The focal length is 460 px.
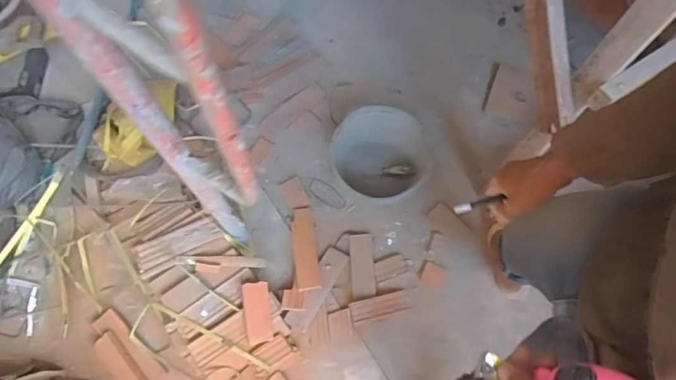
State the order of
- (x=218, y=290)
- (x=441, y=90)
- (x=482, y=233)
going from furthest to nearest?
(x=441, y=90), (x=482, y=233), (x=218, y=290)

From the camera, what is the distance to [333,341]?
3.897ft

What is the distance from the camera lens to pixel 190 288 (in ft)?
3.744

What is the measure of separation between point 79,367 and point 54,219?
1.268 ft

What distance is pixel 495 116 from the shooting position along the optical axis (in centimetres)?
140.3

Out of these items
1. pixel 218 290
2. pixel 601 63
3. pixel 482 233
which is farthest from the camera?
pixel 482 233

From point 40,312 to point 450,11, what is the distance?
58.20 inches

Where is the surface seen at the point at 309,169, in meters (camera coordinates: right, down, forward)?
(-0.082, -0.060, 1.354)

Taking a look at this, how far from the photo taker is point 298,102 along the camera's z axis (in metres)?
1.360

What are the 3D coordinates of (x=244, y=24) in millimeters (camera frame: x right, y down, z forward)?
(-296, -522, 1458)

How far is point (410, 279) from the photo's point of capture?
124.5cm

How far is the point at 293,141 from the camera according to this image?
1360mm

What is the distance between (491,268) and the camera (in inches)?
48.86

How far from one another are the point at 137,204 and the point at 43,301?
34.3 cm

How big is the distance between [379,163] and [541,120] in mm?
462

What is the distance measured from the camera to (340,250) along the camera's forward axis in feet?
4.158

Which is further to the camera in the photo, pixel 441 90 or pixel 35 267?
pixel 441 90

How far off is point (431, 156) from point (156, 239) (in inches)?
30.58

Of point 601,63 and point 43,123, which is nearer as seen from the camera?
point 601,63

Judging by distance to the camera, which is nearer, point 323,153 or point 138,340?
point 138,340

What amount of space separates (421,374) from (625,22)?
34.68 inches

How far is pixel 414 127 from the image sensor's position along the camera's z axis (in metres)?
1.268

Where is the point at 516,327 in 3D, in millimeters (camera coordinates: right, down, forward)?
(467, 361, 1207)
